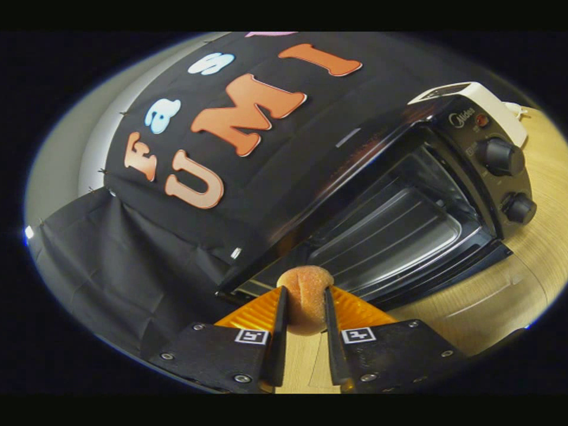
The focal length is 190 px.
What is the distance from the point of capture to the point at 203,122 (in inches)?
22.54

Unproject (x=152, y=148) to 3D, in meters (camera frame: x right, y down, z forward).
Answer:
(-0.578, -0.322, 0.654)

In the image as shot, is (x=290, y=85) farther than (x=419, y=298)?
Yes

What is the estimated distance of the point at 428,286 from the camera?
0.161 metres

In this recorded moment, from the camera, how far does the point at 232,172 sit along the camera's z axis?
686 millimetres

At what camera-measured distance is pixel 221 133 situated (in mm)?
593

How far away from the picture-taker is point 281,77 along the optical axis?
456 mm

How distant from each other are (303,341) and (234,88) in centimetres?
81.4

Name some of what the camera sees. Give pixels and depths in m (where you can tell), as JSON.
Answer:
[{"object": "light wooden table", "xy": [536, 260]}, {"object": "small tan bread roll", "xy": [305, 299], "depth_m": 0.119}, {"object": "black toaster oven", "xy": [395, 195]}, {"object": "wire rack", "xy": [395, 228]}]

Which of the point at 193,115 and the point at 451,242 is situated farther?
the point at 193,115

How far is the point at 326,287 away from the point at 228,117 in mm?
645

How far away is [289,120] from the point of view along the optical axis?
0.546 m

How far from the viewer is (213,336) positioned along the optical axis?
62 millimetres

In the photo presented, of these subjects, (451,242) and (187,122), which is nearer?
(451,242)

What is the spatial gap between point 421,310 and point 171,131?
908 mm

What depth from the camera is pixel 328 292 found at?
0.119 meters

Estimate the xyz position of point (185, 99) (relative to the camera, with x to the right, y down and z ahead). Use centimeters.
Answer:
(-37.8, -47.9, 52.3)

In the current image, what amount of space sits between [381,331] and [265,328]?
55 millimetres
